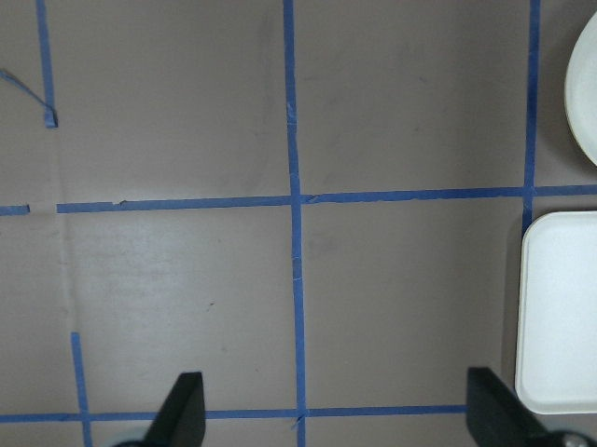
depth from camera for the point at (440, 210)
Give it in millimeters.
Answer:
448
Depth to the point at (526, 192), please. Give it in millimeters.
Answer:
443
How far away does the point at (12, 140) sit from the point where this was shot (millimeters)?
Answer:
445
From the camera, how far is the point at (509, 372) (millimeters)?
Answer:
473
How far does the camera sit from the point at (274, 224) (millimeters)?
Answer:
453
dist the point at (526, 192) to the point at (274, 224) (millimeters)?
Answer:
260
